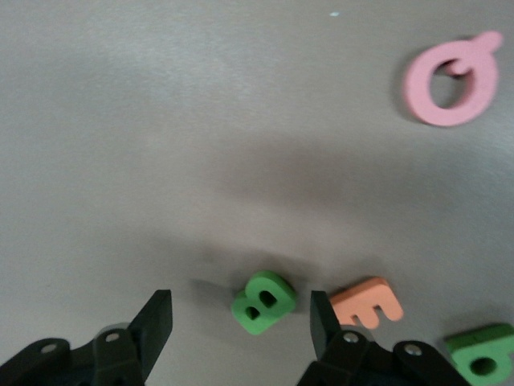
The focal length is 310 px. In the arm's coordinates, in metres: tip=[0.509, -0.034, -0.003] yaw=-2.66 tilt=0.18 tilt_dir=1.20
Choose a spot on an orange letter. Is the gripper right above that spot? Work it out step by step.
Orange letter: pixel (368, 301)
Where the gripper would land: (240, 314)
Error right in the picture ≈ 0.063 m
Error up in the picture ≈ 0.013 m
Picture right, in the arm's axes = (cos(yaw), sin(yaw)) = (cos(-2.66), sin(-2.66)) = (-0.886, -0.463)
Picture up, in the arm's axes = (-sin(yaw), cos(yaw)) = (0.463, -0.886)
Move = error right * picture right + error up * picture up = 0.063 * (-0.886, -0.463) + 0.013 * (0.463, -0.886) = (-0.050, -0.041) m
Target = tip + move = (0.509, -0.034) + (-0.050, -0.041) = (0.459, -0.075) m
Distance to move = sqrt((-0.050)^2 + (-0.041)^2) = 0.065 m
Lined up (within 0.02 m)? 0.065 >= 0.02, so no
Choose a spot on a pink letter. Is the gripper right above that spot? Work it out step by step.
Pink letter: pixel (451, 79)
Where the gripper would land: (240, 314)
Error right in the picture ≈ 0.092 m
Error up in the picture ≈ 0.114 m
Picture right, in the arm's axes = (cos(yaw), sin(yaw)) = (cos(-2.66), sin(-2.66)) = (-0.886, -0.463)
Picture up, in the arm's axes = (-sin(yaw), cos(yaw)) = (0.463, -0.886)
Move = error right * picture right + error up * picture up = 0.092 * (-0.886, -0.463) + 0.114 * (0.463, -0.886) = (-0.029, -0.144) m
Target = tip + move = (0.509, -0.034) + (-0.029, -0.144) = (0.480, -0.178) m
Distance to move = sqrt((-0.029)^2 + (-0.144)^2) = 0.147 m
Lined up (within 0.02 m)? 0.147 >= 0.02, so no
